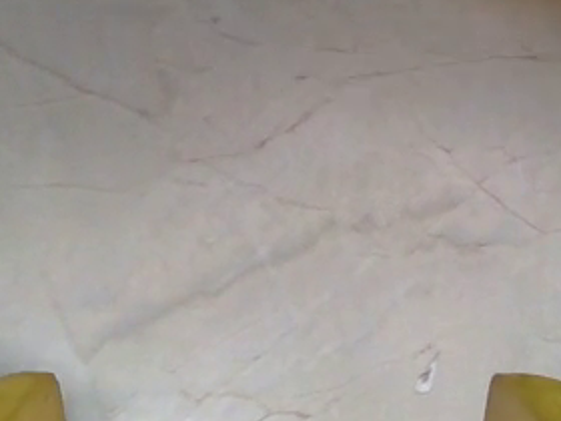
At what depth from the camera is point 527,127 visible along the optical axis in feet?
0.727

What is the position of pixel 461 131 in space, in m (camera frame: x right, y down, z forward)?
(0.048, -0.021, 0.209)

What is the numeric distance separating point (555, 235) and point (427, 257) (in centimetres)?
4.9

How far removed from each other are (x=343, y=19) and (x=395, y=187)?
0.045 meters

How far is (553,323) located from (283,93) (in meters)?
0.116

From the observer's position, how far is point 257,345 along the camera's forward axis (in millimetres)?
187

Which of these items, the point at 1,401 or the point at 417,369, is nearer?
the point at 1,401

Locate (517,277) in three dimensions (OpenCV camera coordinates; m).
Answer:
(0.067, 0.019, 0.228)

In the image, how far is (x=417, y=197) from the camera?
0.205 m

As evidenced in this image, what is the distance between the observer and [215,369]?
183 mm

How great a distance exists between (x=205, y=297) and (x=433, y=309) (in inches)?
2.67

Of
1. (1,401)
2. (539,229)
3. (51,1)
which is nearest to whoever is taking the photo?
(1,401)

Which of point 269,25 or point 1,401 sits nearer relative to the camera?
point 1,401

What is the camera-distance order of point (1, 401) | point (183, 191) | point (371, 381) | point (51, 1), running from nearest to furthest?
point (1, 401) < point (51, 1) < point (183, 191) < point (371, 381)

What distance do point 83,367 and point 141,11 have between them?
0.245ft

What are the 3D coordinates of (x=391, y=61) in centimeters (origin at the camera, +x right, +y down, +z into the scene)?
(2.8, -3.7, 19.4)

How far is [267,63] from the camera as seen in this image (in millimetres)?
177

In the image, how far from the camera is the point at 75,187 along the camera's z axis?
0.522 feet

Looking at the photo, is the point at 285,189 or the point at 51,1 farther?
the point at 285,189

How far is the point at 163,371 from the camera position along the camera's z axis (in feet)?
0.578

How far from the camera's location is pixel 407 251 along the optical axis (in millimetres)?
206

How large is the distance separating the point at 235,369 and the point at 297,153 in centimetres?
5.2

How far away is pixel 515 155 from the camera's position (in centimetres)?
22.0
